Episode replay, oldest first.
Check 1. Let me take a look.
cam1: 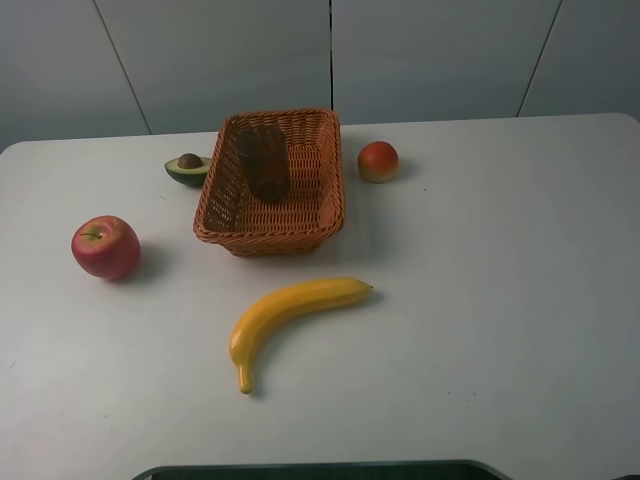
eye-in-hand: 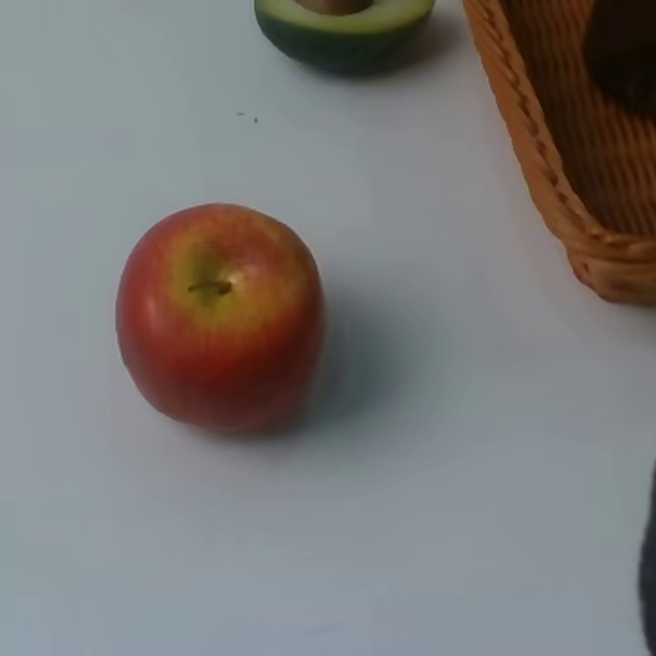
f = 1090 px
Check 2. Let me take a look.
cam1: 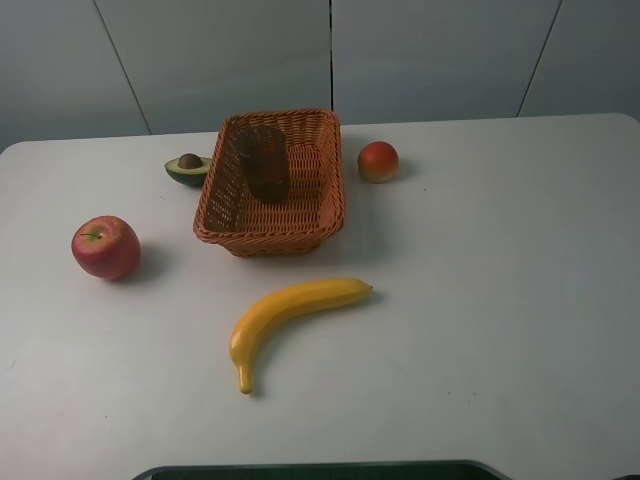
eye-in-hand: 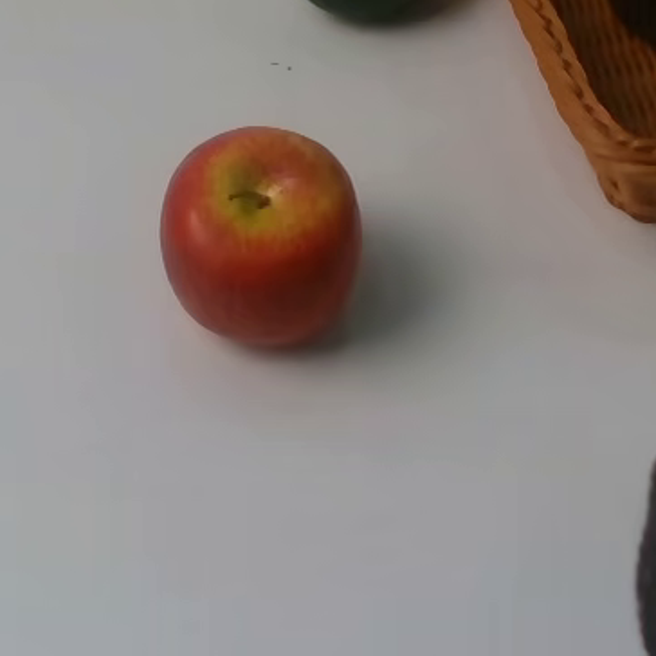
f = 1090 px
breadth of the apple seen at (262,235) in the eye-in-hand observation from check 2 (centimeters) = 7.5
